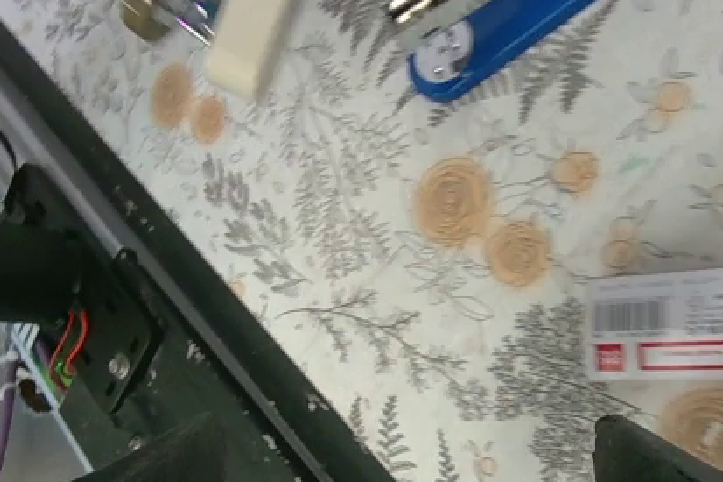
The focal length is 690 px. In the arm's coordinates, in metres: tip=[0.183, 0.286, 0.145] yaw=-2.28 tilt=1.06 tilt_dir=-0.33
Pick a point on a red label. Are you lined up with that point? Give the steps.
Red label: pixel (610, 354)
Where the gripper would land if lowered straight down: (610, 415)
Gap right in the picture ≈ 0.007 m
Gap up in the picture ≈ 0.021 m
Picture right, in the arm's axes = (cos(yaw), sin(yaw)) = (cos(-2.28), sin(-2.28)) = (-0.651, -0.759)
Picture up, in the arm's axes = (-sin(yaw), cos(yaw)) = (0.759, -0.651)
Move = gap right × picture right + gap up × picture up = 0.007 × (-0.651, -0.759) + 0.021 × (0.759, -0.651) = (0.011, -0.019) m
Target = tip + move = (0.183, 0.286) + (0.011, -0.019) = (0.194, 0.267) m
Length of the move = √(0.011² + (-0.019)²) = 0.022 m
Lined up (within 0.02 m)? 0.022 ≥ 0.02, so no
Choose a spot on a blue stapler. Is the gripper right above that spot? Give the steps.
Blue stapler: pixel (478, 13)
Where the gripper would land if lowered straight down: (610, 415)
Gap right in the picture ≈ -0.047 m
Gap up in the picture ≈ 0.170 m
Picture right, in the arm's axes = (cos(yaw), sin(yaw)) = (cos(-2.28), sin(-2.28)) = (-0.651, -0.759)
Picture up, in the arm's axes = (-sin(yaw), cos(yaw)) = (0.759, -0.651)
Move = gap right × picture right + gap up × picture up = -0.047 × (-0.651, -0.759) + 0.170 × (0.759, -0.651) = (0.160, -0.075) m
Target = tip + move = (0.183, 0.286) + (0.160, -0.075) = (0.343, 0.211) m
Length of the move = √(0.160² + (-0.075)²) = 0.177 m
Lined up (within 0.02 m)? 0.177 ≥ 0.02, so no
